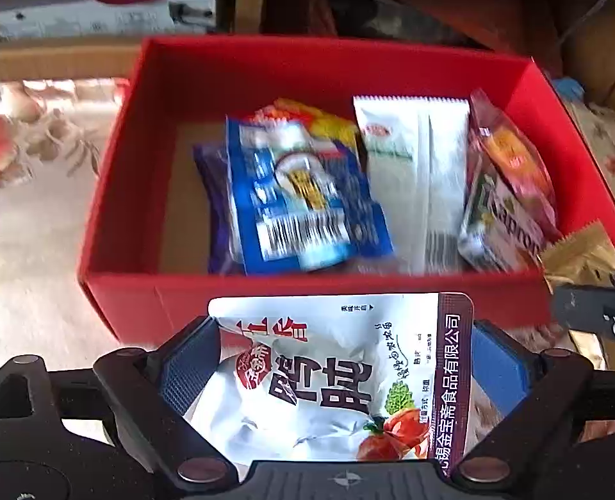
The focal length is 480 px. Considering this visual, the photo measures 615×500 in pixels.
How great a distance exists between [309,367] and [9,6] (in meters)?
0.390

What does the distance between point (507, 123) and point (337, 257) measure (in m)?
0.158

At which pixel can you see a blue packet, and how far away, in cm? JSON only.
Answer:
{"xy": [297, 196], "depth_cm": 21.9}

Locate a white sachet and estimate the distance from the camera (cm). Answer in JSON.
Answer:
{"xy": [412, 177], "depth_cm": 26.4}

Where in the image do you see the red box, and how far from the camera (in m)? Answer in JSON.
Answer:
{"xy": [118, 196], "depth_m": 0.226}

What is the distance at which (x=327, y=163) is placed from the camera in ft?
0.784

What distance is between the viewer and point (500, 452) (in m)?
0.064

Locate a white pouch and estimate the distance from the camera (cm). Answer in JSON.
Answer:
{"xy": [342, 382], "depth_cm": 14.1}

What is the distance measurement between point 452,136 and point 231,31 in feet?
0.663

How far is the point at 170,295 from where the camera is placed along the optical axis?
193 millimetres

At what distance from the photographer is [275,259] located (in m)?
0.206

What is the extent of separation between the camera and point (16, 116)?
32.2cm

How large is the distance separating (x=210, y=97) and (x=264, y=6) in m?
0.092

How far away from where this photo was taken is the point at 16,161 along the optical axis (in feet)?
0.980

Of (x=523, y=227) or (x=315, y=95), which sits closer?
(x=523, y=227)

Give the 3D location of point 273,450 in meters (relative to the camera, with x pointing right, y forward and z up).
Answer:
(-0.011, 0.136, -0.061)

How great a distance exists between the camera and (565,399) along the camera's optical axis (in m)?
0.076

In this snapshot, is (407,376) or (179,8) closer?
(407,376)

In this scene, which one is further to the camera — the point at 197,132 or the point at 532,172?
the point at 197,132

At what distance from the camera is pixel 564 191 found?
0.927ft

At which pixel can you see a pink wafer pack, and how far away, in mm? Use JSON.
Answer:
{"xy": [508, 196], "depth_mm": 269}

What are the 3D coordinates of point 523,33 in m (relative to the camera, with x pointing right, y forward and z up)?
(0.225, 0.431, 0.228)
